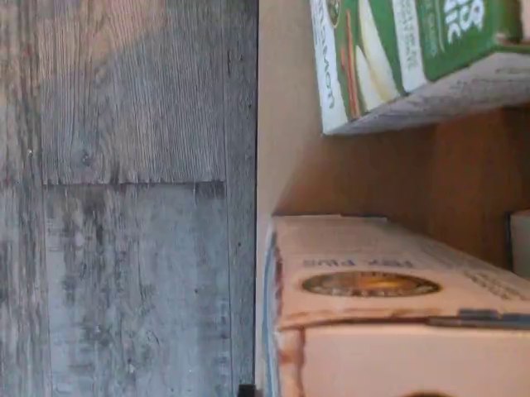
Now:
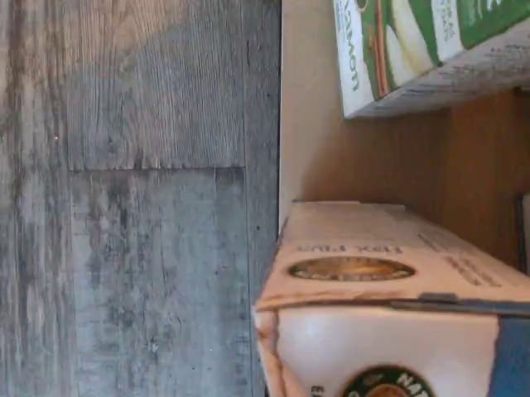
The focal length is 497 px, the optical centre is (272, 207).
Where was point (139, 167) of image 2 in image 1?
[116, 181]
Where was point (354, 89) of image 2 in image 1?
[330, 107]
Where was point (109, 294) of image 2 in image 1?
[85, 313]
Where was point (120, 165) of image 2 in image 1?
[96, 179]
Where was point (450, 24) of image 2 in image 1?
[414, 52]
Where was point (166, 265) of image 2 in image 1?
[144, 283]
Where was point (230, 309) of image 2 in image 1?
[210, 328]
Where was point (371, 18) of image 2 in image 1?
[342, 36]
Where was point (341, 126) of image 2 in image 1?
[321, 141]
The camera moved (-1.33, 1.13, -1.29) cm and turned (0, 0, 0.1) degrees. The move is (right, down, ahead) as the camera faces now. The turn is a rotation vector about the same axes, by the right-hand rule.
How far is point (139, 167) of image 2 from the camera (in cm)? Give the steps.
In image 1: (116, 181)
Lens distortion: small
Without the rotation = (116, 181) rotated by (0, 0, -0.1) degrees = (116, 181)
Shift in x = 116 − 139 = -23 px
Pixels from centre = 116 − 272 = -156 px
Depth = (focal length × move right − pixels from centre × move ahead) ÷ shift = (497 × (-1.33) − (-156) × (-1.29)) ÷ (-23) = (-661.01 − 201.24) ÷ (-23) = -862.25 ÷ (-23) = 37.5 cm
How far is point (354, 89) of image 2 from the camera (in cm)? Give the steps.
In image 1: (330, 107)
Lens distortion: small
Without the rotation = (330, 107) rotated by (0, 0, -0.1) degrees = (330, 107)
Shift in x = 330 − 354 = -24 px
Pixels from centre = 330 − 272 = 58 px
Depth = (focal length × move right − pixels from centre × move ahead) ÷ shift = (497 × (-1.33) − 58 × (-1.29)) ÷ (-24) = (-661.01 − (-74.82)) ÷ (-24) = -586.19 ÷ (-24) = 24.4 cm
